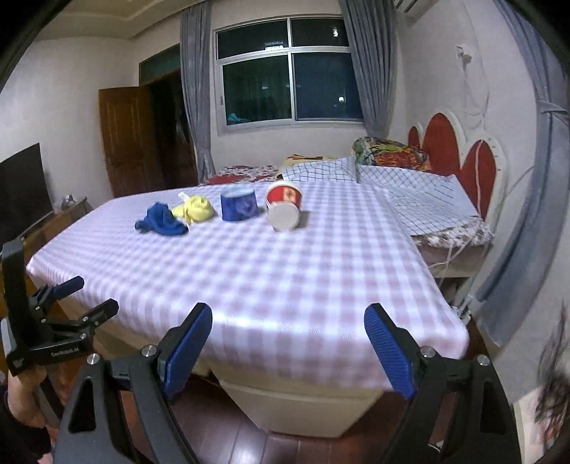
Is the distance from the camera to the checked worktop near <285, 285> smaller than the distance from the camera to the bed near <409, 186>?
Yes

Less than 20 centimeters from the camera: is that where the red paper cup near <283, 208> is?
No

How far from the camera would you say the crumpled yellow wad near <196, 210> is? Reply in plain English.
The picture puts the crumpled yellow wad near <196, 210> at a depth of 41.9 centimeters.

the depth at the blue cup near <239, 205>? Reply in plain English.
From where the picture was taken, the blue cup near <239, 205> is about 40.5 centimeters away.

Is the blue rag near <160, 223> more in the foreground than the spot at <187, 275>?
No

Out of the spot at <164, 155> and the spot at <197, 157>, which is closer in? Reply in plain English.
Of the spot at <164, 155> and the spot at <197, 157>, the lower depth value goes to the spot at <197, 157>.

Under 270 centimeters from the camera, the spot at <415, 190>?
Yes

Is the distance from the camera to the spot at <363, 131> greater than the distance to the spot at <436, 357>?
Yes

